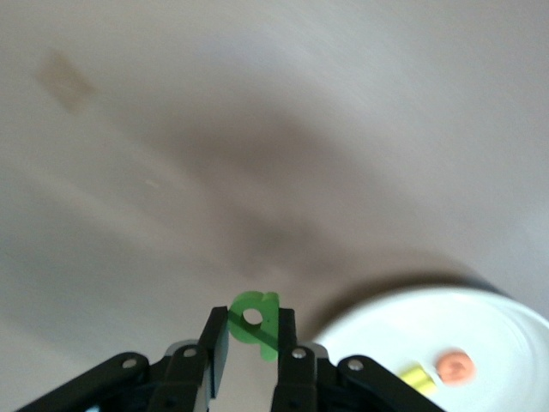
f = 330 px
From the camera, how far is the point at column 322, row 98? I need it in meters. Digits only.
0.19
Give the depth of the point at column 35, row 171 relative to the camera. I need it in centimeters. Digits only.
22
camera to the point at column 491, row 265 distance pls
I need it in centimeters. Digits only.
23
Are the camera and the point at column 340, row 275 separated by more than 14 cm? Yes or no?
Yes
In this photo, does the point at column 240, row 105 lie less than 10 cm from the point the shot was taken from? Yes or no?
No
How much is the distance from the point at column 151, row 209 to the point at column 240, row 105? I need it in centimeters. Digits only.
9
